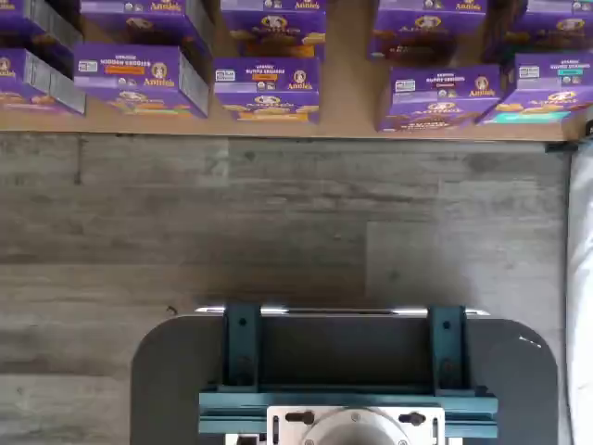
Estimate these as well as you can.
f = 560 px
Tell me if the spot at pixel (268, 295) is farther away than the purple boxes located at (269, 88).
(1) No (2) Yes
(2)
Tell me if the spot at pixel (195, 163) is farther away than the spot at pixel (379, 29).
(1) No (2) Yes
(2)
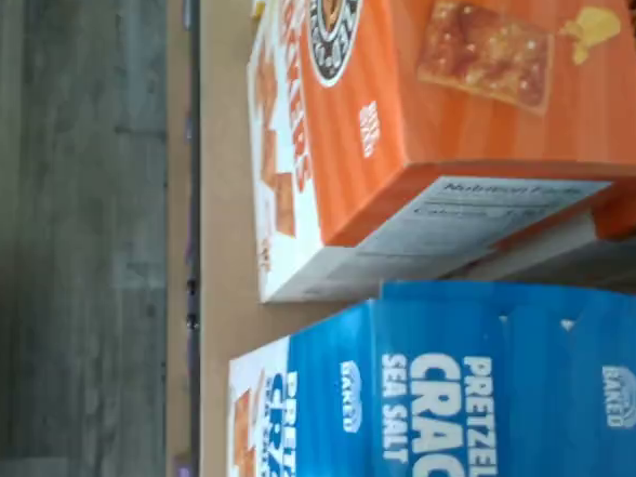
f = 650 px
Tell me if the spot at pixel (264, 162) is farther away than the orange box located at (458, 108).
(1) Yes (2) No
(1)
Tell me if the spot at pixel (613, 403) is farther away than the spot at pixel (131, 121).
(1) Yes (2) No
(2)
